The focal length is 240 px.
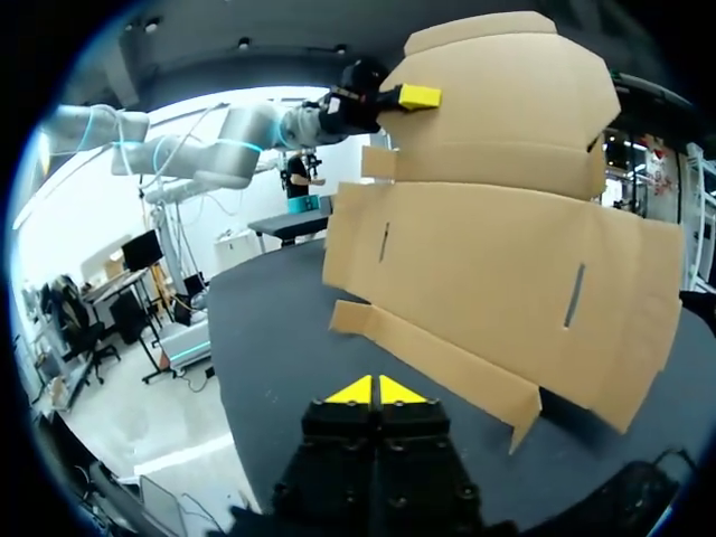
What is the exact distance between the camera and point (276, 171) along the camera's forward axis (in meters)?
2.598

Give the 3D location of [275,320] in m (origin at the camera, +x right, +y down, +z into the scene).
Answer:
(-0.142, 0.048, 0.316)

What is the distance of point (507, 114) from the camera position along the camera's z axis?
133 mm

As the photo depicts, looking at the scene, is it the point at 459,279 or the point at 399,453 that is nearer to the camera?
the point at 399,453

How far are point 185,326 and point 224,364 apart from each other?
4.739ft

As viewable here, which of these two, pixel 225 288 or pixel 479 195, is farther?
pixel 225 288

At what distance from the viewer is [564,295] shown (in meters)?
0.123

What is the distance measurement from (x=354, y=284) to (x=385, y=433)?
0.787ft

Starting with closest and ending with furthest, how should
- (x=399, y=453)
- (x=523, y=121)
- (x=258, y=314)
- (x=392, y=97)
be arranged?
1. (x=399, y=453)
2. (x=523, y=121)
3. (x=392, y=97)
4. (x=258, y=314)

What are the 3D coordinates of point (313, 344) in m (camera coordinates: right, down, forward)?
(-0.070, 0.066, 0.261)

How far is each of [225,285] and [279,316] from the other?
0.256m

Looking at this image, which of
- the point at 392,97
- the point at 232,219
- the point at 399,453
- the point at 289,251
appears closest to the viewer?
the point at 399,453

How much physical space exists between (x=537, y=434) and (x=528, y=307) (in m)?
0.103

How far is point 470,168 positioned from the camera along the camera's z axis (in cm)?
17.7

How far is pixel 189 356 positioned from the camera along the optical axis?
1.157m

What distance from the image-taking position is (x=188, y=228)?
2082 millimetres

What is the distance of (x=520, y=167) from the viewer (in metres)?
0.141

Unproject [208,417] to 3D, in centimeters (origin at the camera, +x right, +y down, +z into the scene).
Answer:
(-91.5, 72.1, 90.1)

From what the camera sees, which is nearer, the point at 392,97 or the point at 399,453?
the point at 399,453

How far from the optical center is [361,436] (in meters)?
0.070

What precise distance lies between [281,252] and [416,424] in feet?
2.277

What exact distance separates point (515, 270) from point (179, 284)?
1.893 m

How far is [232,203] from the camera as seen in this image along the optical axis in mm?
2361
